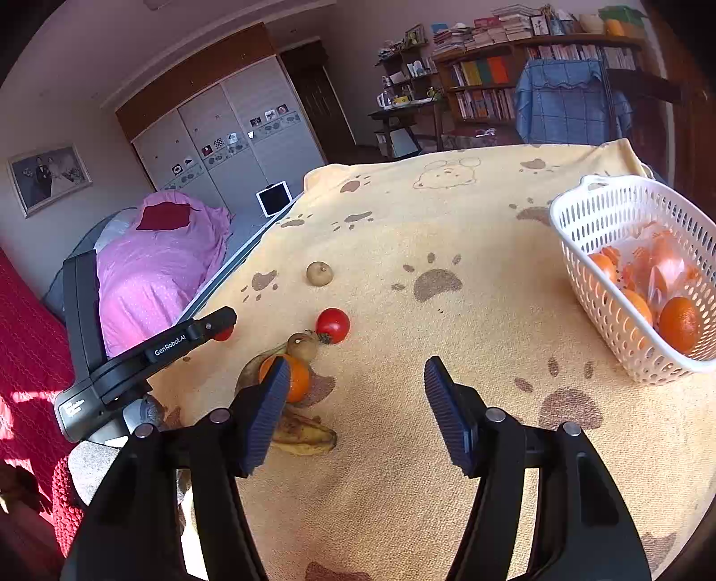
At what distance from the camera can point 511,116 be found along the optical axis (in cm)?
125.9

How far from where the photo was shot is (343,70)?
3515mm

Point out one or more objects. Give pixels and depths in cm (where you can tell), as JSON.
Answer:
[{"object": "small brown fruit", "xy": [302, 347], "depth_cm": 21.3}, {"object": "tomato", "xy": [332, 325], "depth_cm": 22.1}, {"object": "white basket", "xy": [595, 210]}, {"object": "banana", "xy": [304, 436], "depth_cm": 15.4}]

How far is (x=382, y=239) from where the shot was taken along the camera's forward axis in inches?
12.12

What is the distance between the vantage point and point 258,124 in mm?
2992

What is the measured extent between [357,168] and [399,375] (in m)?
0.472

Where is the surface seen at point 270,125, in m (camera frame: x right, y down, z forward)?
(-1.114, -2.230, 3.052)

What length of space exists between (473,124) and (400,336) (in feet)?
6.607

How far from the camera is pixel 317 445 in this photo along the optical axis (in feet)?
0.496

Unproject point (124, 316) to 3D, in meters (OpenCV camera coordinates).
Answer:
(-1.066, 0.108, 0.942)

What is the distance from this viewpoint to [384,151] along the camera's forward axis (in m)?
3.128

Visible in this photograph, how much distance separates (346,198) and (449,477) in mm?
439

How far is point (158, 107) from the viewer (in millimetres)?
2353

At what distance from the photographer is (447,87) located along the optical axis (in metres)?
1.565

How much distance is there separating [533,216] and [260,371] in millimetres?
303

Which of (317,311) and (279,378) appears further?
(317,311)

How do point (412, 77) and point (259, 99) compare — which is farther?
point (259, 99)

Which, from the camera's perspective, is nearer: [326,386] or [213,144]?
[326,386]
